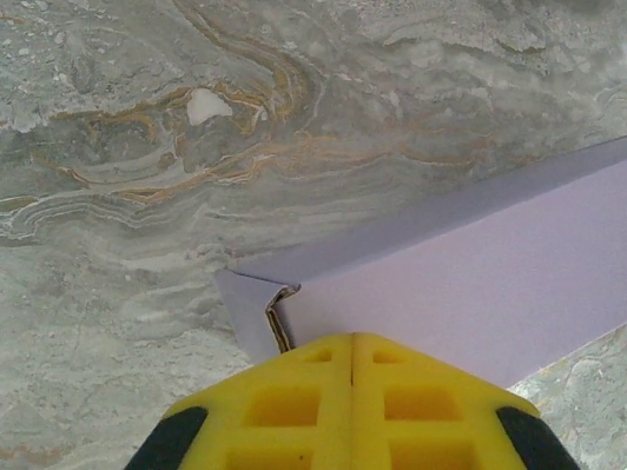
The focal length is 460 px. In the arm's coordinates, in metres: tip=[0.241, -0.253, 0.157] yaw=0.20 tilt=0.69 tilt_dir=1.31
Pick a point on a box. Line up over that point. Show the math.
Box: at (500, 275)
Spot straight below the gripper: (249, 303)
Gap right in the image ≈ 0.043 m
Gap up in the image ≈ 0.017 m
Image right, in the arm's axes = (cos(yaw), sin(yaw)) = (cos(0.20), sin(0.20)) = (0.980, 0.199)
Image up, in the arm's axes = (-sin(yaw), cos(yaw)) = (-0.199, 0.980)
Move = gap right · image right + gap up · image up = 0.043 · (0.980, 0.199) + 0.017 · (-0.199, 0.980) = (0.039, 0.025) m
Target = tip + move = (0.241, -0.253) + (0.039, 0.025) = (0.280, -0.228) m
Distance to move = √(0.039² + 0.025²) = 0.046 m
Lined up before the move (within 0.02 m)? 0.046 ≥ 0.02, so no
